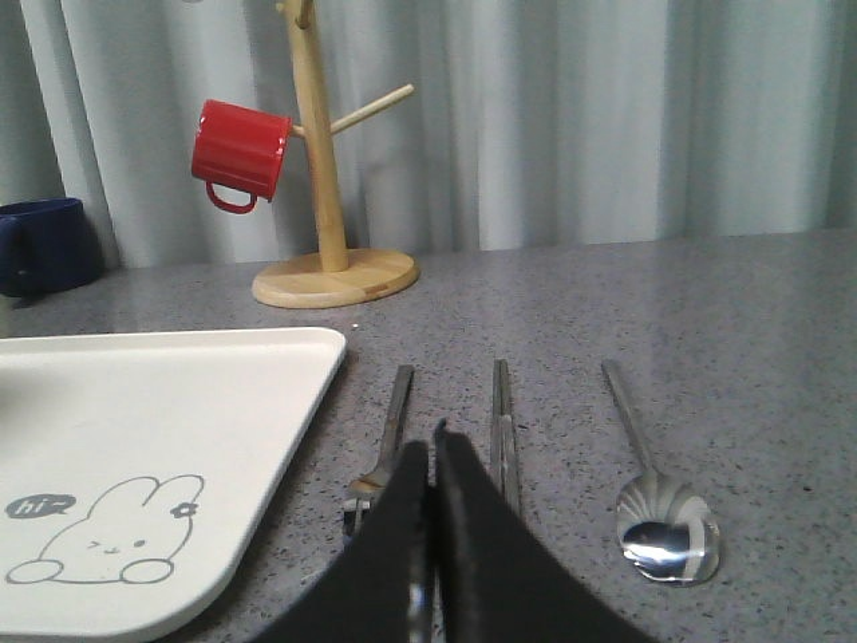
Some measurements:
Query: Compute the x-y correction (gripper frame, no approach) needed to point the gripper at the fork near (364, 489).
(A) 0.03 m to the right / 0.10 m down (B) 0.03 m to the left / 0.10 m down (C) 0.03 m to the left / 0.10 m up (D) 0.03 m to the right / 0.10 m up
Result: (B)
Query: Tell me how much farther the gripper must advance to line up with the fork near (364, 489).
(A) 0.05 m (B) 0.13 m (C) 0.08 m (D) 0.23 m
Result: (B)
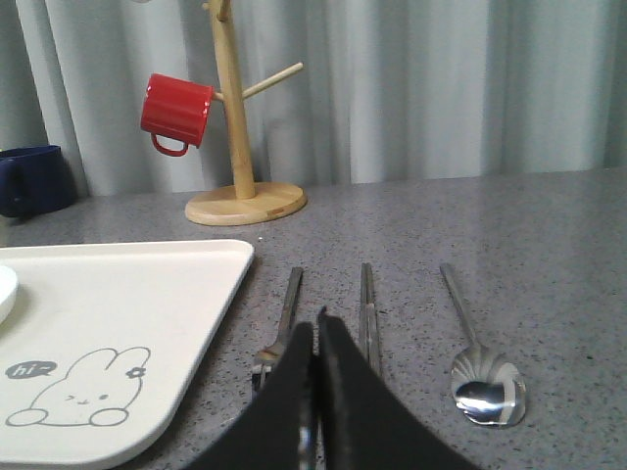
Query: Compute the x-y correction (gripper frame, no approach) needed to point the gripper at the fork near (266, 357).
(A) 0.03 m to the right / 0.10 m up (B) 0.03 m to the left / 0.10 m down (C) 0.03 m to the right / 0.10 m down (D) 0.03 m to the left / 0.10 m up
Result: (B)
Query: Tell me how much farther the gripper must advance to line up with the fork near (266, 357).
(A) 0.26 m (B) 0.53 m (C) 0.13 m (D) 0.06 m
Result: (C)
